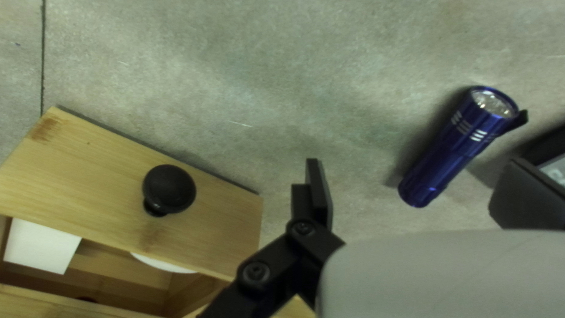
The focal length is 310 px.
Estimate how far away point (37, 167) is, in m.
0.167
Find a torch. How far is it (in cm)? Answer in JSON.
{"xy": [450, 153], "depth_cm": 17.9}
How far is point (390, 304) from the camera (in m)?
0.066
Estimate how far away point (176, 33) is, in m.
0.155
